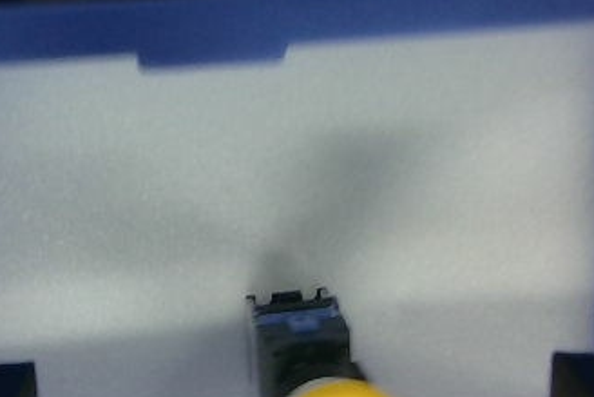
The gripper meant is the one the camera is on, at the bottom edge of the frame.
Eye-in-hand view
(1) How far must I translate sideways so my jaws align with the white foam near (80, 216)? Reply in plain English.
Solution: About 6.3 centimeters left.
(2) what's the forward distance to the white foam from the fingertips along the tool axis
Reply in plain English.
Solution: Roughly 12.8 centimeters ahead of the tips.
